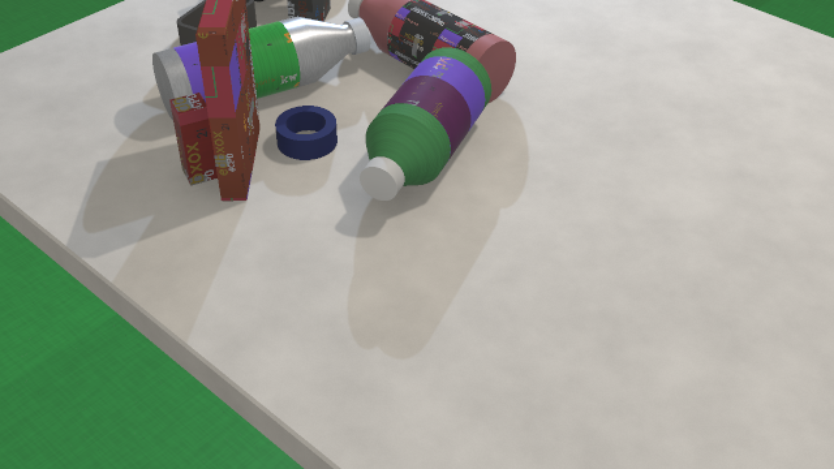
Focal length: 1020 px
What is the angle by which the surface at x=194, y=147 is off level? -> 90°
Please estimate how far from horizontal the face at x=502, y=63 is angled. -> 90°
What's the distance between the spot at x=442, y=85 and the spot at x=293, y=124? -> 5 inches
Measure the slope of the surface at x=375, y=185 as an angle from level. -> 90°
